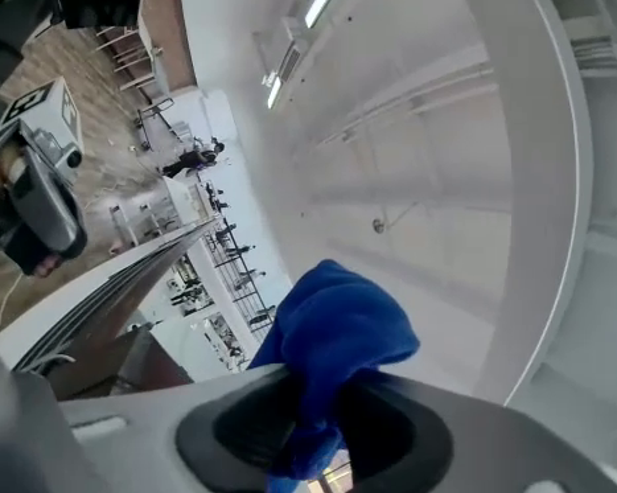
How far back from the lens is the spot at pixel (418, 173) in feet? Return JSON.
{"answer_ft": 7.6}
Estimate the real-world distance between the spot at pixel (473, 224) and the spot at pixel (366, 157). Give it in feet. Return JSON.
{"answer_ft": 6.2}
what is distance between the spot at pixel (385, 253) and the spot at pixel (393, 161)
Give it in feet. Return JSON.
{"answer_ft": 5.3}
